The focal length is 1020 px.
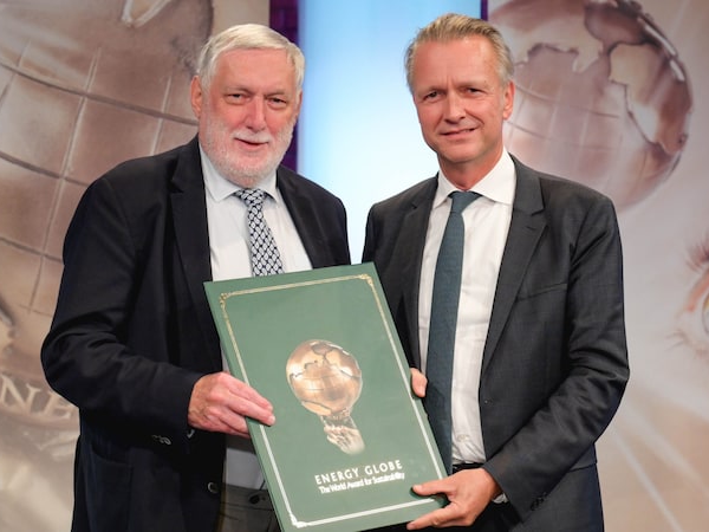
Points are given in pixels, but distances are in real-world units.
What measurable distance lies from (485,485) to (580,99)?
2.30 m

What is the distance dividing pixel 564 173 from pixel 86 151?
6.17 ft

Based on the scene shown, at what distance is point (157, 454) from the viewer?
2.21 meters

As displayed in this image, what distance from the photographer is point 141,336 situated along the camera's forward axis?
225cm

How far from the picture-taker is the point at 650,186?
400 cm

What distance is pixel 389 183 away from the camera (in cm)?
401

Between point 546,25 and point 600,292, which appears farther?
point 546,25

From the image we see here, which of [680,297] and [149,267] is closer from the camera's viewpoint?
[149,267]

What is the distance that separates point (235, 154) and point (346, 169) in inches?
65.1

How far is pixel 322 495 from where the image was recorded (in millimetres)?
1970

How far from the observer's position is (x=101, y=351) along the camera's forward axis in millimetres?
2154

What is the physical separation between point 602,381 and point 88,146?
2518 mm

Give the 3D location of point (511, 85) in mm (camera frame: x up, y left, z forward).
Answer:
(428, -372, 2421)

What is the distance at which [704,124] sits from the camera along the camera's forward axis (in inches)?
158

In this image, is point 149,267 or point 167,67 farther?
point 167,67

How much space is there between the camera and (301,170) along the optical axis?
3969 mm

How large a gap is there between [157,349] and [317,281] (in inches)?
15.3

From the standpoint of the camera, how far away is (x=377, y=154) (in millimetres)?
4017

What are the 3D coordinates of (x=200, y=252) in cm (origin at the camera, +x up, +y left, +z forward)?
(3, 35, 228)

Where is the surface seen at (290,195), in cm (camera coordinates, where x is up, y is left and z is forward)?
(18, 16, 255)

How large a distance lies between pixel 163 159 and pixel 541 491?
1157 mm
